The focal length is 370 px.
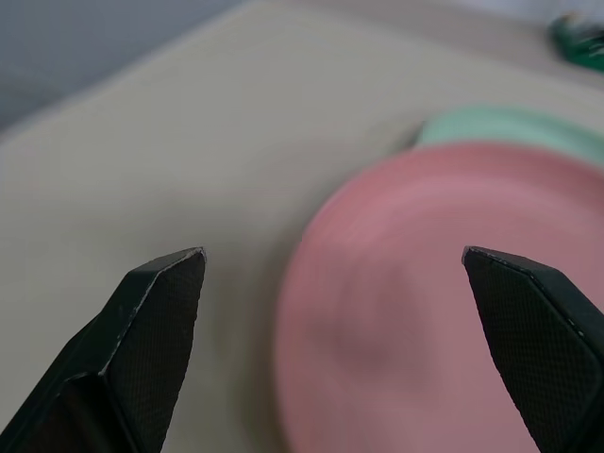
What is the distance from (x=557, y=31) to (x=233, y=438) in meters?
0.643

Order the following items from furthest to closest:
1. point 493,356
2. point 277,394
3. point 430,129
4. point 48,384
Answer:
point 430,129
point 277,394
point 493,356
point 48,384

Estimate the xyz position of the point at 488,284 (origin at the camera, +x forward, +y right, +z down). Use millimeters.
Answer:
(90, 45, 14)

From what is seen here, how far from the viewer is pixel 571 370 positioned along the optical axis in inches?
2.45

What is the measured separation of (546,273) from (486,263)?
0.053 feet

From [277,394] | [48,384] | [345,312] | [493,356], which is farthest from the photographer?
[345,312]

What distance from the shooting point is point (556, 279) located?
74mm

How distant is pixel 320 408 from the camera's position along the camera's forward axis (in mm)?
124

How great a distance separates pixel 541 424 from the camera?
6.9cm

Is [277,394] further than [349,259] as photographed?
No

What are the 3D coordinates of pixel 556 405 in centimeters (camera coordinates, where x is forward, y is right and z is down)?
(6.5, 4.5, 3.1)

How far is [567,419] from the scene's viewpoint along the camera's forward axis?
0.063 metres

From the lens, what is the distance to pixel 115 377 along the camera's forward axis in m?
0.058

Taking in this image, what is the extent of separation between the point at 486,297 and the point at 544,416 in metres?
0.029

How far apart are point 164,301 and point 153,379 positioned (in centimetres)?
1.5

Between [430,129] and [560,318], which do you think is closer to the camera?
[560,318]

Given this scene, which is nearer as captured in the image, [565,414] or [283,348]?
[565,414]

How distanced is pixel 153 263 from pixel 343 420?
0.085m

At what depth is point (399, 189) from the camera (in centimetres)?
19.1

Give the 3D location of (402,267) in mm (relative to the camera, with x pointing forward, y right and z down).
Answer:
(172, 46, 18)

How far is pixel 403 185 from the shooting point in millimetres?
191

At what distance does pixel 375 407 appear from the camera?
5.05 inches
